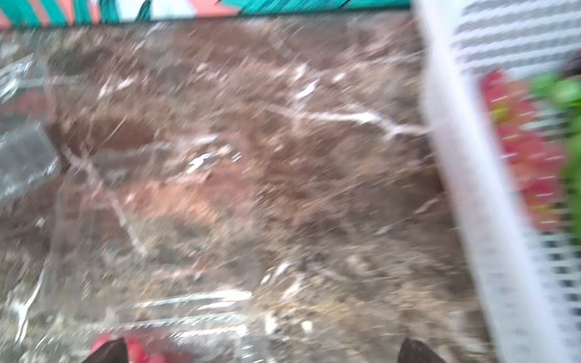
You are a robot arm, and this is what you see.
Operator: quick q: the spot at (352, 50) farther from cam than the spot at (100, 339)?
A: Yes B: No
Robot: A
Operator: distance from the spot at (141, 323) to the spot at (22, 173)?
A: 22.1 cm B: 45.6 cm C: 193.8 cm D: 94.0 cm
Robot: A
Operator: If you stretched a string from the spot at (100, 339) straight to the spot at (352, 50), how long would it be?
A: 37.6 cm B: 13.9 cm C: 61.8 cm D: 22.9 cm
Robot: A
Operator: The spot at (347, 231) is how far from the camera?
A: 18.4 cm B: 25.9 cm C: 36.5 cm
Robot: B
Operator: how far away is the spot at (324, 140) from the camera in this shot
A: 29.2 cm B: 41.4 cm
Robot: A
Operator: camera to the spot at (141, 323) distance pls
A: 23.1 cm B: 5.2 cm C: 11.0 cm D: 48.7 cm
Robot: A
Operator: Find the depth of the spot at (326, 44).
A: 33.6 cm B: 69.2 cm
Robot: A
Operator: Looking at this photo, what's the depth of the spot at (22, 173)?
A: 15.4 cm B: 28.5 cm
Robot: B
